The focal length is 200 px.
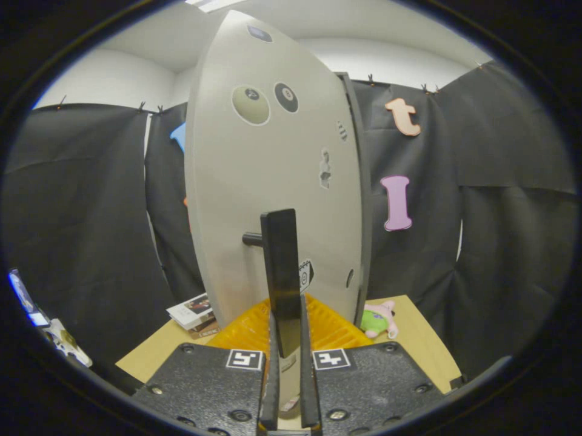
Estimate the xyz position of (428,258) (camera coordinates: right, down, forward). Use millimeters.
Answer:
(742, 247, 830)

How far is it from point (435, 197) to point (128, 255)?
1.643 metres

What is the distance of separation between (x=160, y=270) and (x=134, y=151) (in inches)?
32.95

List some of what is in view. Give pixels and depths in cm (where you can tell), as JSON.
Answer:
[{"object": "yellow crate", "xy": [328, 330]}, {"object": "plush toy", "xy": [378, 319], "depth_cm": 55.6}, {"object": "shoe cabinet door", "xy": [268, 180]}, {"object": "tabletop", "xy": [420, 340], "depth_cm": 43.0}]

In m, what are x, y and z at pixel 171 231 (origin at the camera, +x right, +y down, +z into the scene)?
(-0.641, 0.079, 0.911)

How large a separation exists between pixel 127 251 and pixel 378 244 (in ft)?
4.270

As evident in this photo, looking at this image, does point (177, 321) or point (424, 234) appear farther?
point (424, 234)

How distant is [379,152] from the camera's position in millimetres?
819

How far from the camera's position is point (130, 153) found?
77.6 cm

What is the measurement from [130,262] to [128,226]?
8.75 inches

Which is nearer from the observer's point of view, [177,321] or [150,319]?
[177,321]

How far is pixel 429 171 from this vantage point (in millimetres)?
777

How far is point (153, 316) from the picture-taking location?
0.775 metres

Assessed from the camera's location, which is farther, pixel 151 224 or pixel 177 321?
pixel 151 224

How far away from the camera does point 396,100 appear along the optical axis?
2.456ft

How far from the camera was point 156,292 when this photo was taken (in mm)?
850

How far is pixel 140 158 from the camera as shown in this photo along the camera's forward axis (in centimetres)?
84.6

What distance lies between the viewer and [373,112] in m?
0.793
